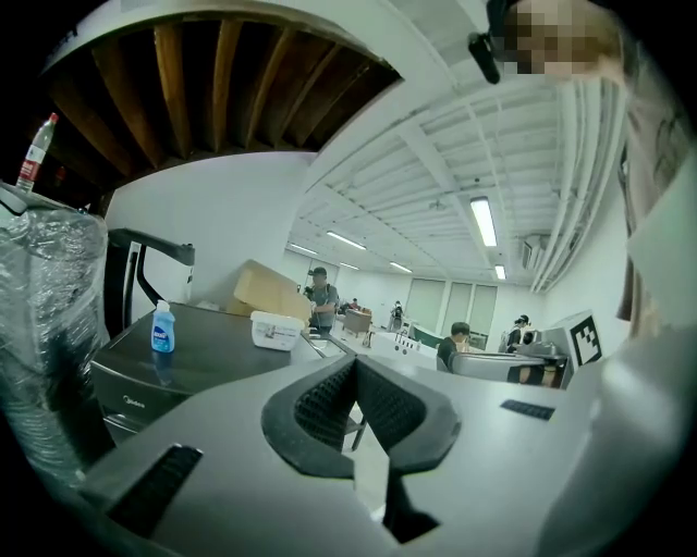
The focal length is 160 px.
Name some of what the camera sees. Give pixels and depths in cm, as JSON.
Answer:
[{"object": "machine", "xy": [207, 363], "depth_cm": 26.8}]

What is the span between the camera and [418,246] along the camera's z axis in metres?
3.954

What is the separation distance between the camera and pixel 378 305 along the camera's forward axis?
5.484 meters

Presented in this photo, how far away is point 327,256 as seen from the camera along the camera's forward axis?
18.442ft

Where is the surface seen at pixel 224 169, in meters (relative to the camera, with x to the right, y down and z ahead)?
(-1.133, -0.964, 1.097)

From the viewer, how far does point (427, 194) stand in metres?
2.020

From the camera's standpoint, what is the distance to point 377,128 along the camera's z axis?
1.054 meters

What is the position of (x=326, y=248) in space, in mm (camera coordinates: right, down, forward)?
(-825, -915, 5265)

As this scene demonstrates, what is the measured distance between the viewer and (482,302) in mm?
4325

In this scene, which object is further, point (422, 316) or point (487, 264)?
point (422, 316)

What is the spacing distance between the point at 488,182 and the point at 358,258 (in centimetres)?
421.6

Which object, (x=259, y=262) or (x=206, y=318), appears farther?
(x=259, y=262)

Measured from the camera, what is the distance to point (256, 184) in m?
1.345

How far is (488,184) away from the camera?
138.9 centimetres

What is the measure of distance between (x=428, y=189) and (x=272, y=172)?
1.903 metres

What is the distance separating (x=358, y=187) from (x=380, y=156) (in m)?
0.749

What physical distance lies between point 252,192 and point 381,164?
4.855 ft

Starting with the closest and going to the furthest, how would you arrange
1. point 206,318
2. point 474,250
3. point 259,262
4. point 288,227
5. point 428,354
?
1. point 206,318
2. point 259,262
3. point 288,227
4. point 428,354
5. point 474,250
